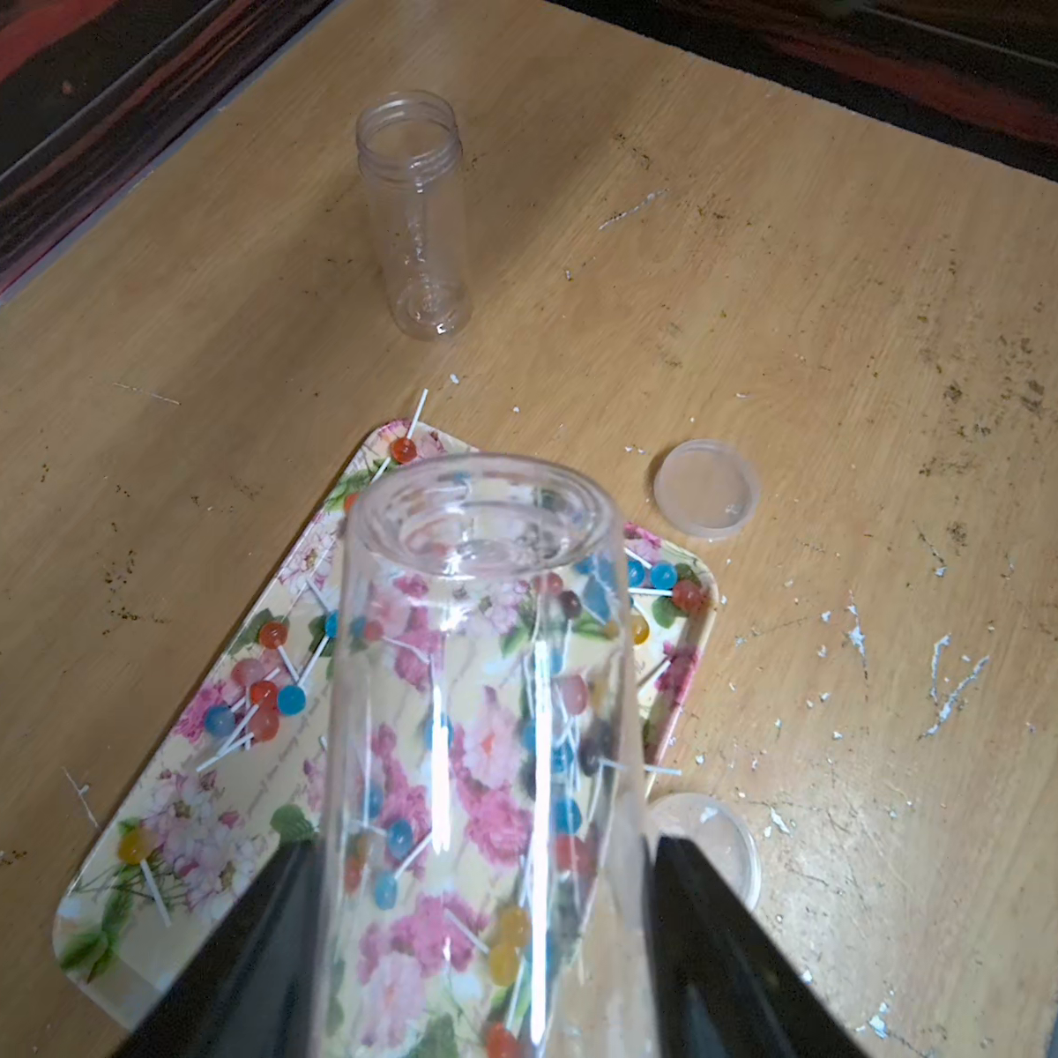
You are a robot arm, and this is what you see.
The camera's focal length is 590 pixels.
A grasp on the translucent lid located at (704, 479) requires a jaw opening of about 2.2 inches.
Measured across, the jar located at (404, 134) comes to 1.9 inches.
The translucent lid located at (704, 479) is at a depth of 13.5 inches.
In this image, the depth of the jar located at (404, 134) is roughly 11.8 inches.
